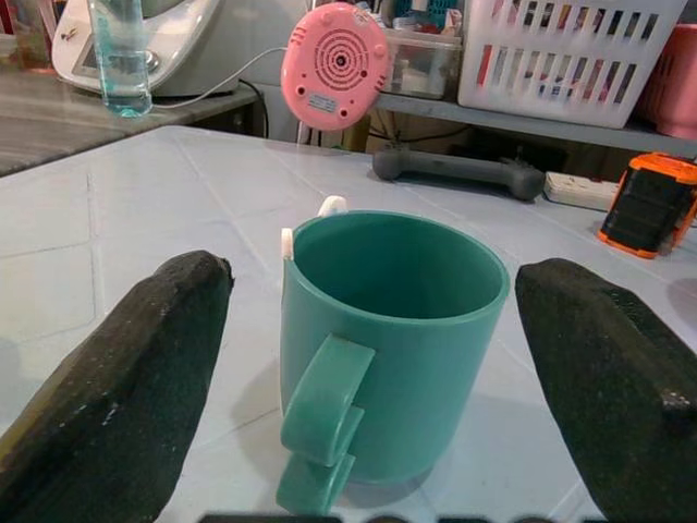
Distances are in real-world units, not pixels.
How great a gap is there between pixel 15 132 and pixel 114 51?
178 mm

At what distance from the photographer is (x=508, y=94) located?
550mm

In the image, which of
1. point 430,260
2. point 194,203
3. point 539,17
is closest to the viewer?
point 430,260

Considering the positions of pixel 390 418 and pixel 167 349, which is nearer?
pixel 167 349

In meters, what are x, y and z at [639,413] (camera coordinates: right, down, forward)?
(0.042, 0.023, 0.062)

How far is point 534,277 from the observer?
0.09m

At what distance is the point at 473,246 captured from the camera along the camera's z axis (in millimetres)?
182

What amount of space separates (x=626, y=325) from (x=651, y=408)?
13 millimetres

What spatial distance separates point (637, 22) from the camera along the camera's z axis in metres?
0.48

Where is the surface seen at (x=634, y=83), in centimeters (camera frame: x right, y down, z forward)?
(33.6, -20.0, 51.4)

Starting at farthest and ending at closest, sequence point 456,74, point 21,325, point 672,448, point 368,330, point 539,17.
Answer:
point 456,74 → point 539,17 → point 21,325 → point 368,330 → point 672,448

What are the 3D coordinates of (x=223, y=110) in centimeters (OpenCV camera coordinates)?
(-23.3, -26.9, 82.6)

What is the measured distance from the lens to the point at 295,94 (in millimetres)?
544

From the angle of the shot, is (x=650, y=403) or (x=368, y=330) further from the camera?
(x=368, y=330)

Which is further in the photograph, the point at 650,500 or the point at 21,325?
the point at 21,325

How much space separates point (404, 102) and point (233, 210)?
0.31m

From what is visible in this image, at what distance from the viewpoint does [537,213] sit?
48.9 centimetres

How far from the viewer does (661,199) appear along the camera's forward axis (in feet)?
1.30

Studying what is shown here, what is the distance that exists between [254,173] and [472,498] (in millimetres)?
410

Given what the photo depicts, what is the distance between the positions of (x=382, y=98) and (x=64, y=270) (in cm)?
44.2

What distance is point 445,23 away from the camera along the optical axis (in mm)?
687

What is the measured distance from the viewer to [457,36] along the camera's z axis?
60.1 centimetres

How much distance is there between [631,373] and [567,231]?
433 mm
